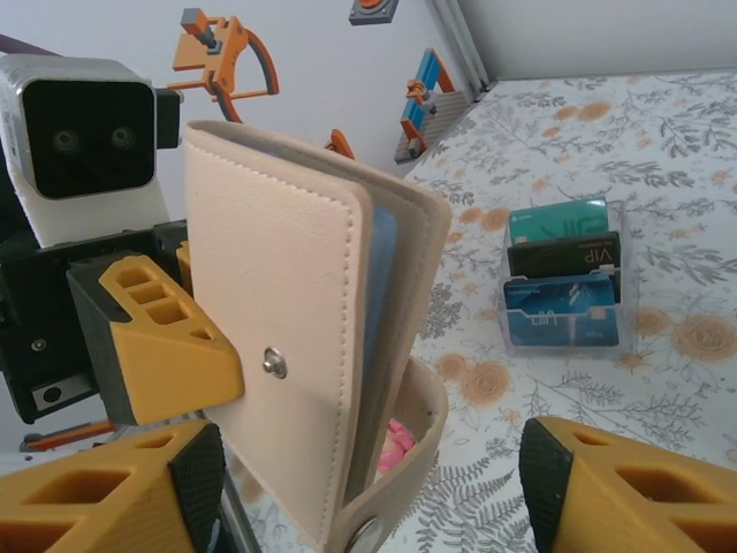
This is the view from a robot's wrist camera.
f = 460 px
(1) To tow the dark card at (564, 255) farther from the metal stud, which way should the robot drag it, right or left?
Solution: Right.
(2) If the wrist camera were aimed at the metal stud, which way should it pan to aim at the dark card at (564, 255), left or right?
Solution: Right.
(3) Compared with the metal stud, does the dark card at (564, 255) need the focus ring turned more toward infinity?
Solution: Yes.
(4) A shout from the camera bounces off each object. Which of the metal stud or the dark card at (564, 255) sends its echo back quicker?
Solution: The metal stud.
